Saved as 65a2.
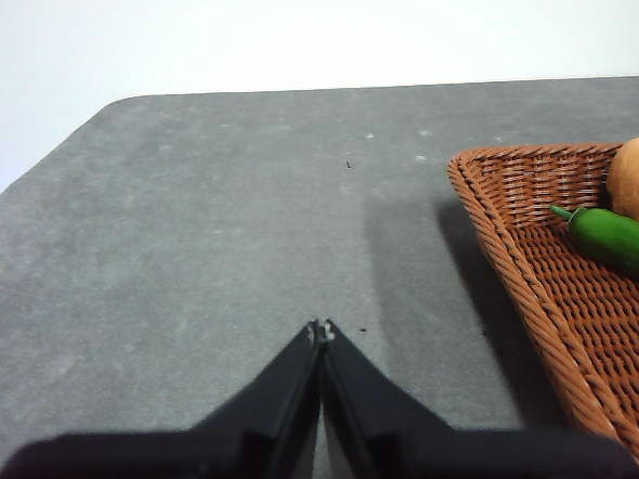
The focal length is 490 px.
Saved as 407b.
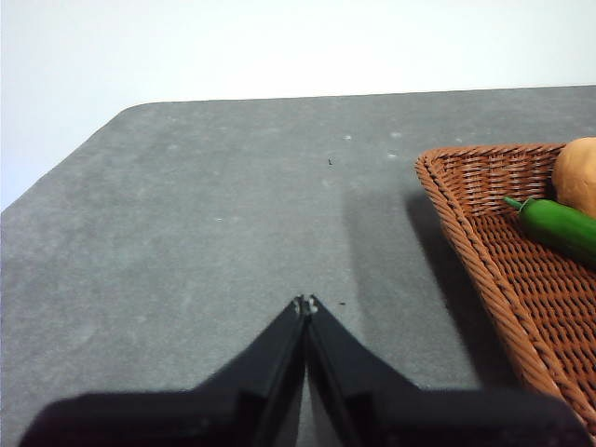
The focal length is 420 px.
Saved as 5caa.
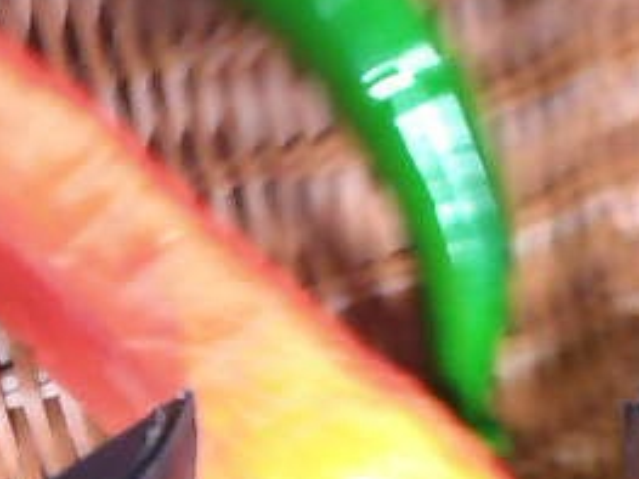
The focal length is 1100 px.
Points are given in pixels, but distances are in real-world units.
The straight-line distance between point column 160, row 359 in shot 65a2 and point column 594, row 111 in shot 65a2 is 58.4 cm.
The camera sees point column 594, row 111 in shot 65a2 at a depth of 60.9 cm.
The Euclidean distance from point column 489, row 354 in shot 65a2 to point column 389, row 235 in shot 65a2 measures 13.7 cm.
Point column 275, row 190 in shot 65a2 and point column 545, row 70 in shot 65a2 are 49.8 cm apart.
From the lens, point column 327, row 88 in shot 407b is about 72.5 cm away.
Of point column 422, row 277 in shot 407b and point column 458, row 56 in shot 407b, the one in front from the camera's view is point column 422, row 277 in shot 407b.
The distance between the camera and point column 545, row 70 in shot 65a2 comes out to 72.5 cm.
